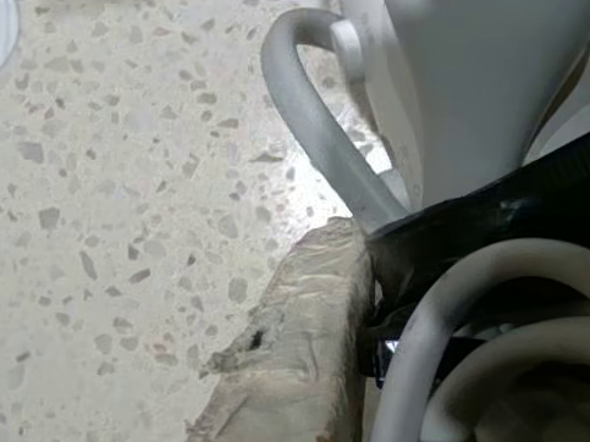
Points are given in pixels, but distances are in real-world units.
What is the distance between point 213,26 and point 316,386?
12.3 cm

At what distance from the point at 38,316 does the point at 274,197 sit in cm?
6.5

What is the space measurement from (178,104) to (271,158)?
2.5cm

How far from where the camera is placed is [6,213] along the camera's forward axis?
0.676ft

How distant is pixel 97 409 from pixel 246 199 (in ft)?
0.211

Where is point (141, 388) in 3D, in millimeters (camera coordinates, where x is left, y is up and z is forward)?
(36, -42, 202)

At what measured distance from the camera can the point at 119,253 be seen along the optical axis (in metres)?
0.202

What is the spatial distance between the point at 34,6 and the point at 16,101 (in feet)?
0.074

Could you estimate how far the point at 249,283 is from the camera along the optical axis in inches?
7.74

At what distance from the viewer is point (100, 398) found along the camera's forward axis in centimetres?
20.4

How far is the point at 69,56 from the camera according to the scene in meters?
0.202

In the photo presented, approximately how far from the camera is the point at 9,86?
205mm

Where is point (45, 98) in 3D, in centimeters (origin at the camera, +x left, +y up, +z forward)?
(5.6, 2.8, 20.3)

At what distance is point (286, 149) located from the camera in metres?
0.194

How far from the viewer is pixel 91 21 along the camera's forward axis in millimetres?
201

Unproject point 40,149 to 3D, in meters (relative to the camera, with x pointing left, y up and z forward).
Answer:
(0.058, 0.016, 0.204)

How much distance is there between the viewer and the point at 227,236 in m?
0.197

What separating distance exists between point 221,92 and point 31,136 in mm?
46
